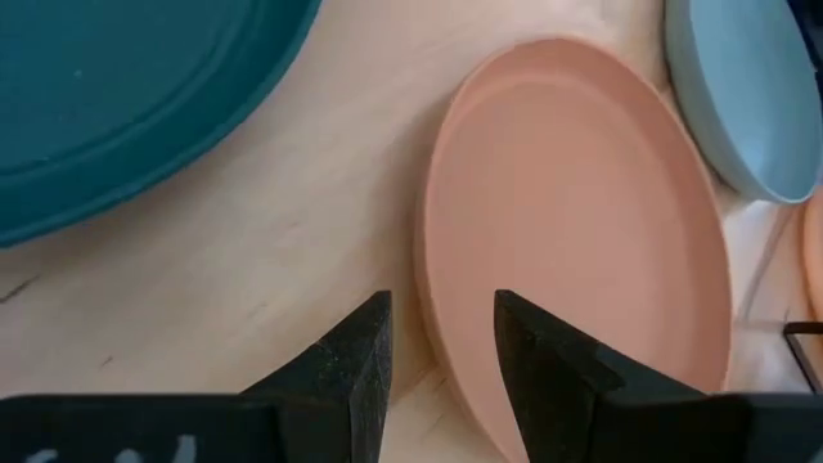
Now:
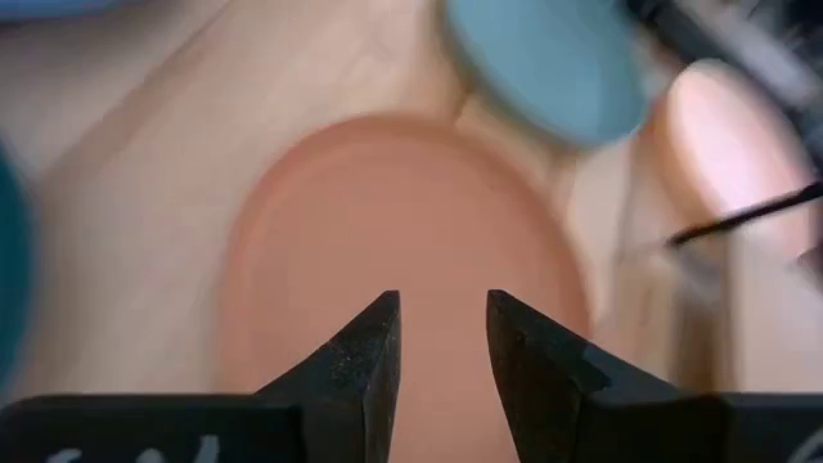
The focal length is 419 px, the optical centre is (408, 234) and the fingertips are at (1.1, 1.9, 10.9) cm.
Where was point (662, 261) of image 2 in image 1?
[774, 344]
